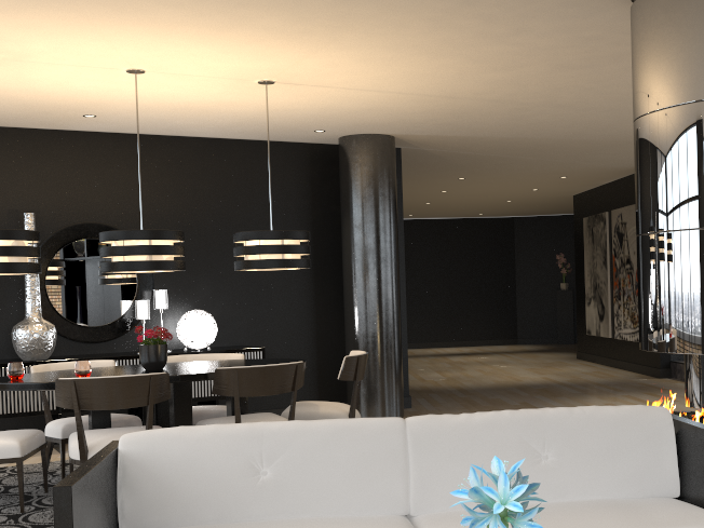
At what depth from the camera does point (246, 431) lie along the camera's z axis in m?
3.24

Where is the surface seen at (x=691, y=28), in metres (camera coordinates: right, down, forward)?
(1.59, -1.10, 4.40)

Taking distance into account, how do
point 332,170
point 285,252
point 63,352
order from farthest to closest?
point 332,170, point 63,352, point 285,252

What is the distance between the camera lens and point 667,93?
14.8 feet

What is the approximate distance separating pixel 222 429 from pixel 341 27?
116 inches

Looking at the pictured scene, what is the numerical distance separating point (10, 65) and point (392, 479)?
4.31 meters

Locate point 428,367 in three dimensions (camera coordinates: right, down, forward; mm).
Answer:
(1212, 1650, 15056)

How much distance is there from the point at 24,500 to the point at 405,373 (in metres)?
4.71

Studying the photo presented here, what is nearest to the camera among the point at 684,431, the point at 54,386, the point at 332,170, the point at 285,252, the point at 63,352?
the point at 684,431

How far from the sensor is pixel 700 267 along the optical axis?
4.36m

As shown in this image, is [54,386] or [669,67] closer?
[669,67]

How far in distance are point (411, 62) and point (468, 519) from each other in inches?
204

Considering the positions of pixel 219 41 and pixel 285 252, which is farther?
pixel 285 252

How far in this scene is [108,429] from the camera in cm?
595

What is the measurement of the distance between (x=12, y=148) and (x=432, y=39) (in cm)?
431

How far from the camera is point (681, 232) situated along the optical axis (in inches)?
175

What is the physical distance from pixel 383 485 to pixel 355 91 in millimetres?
4503

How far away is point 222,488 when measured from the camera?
3.17m

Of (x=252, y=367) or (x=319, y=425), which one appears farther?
(x=252, y=367)

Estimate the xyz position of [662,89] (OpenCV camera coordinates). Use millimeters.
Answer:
(1501, -847, 4552)

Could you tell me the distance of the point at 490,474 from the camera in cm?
138

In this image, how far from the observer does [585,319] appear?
15.2m

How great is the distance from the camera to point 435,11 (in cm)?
519
